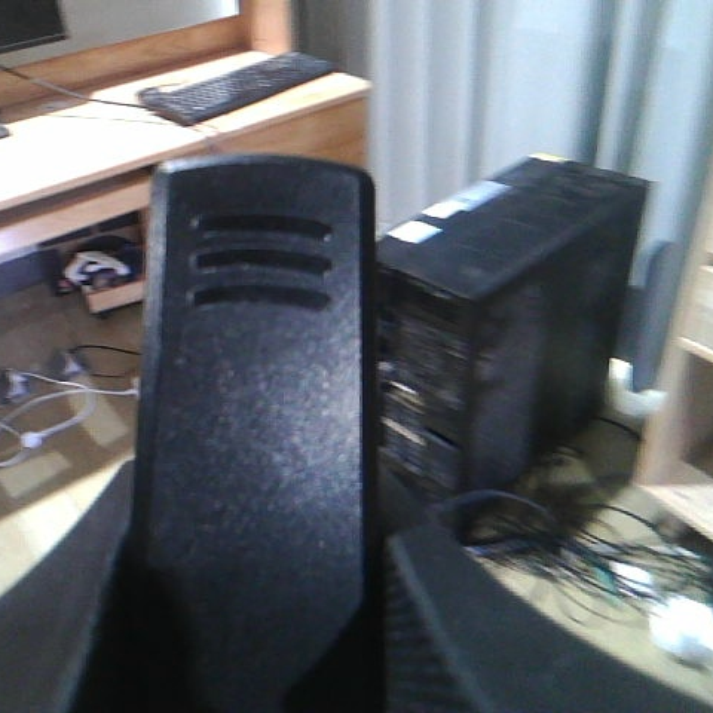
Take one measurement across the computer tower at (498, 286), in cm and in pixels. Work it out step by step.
True size ~ 66.9 cm
Opposite edges: (454, 495), (525, 159)
Size in pixels = sqrt((525 - 454)**2 + (495 - 159)**2) = 343 px
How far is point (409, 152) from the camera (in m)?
2.054
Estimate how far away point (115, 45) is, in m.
1.748
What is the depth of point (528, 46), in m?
1.589
